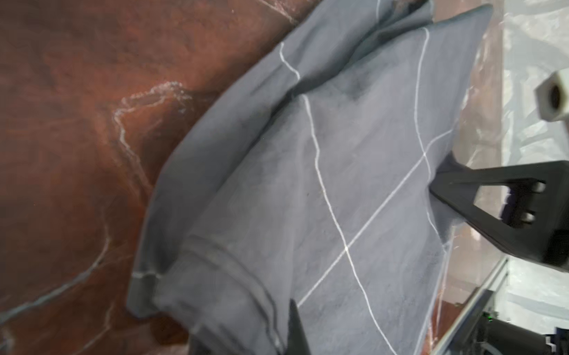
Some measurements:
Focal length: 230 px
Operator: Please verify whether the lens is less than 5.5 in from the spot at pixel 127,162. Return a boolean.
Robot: true
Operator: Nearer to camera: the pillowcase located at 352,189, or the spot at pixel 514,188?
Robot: the pillowcase located at 352,189
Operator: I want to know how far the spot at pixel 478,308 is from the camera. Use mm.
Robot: 349 mm
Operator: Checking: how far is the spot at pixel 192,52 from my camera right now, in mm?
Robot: 82 mm
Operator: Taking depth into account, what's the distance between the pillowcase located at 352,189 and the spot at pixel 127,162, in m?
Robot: 0.099 m
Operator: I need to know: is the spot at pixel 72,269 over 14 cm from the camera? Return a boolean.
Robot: false
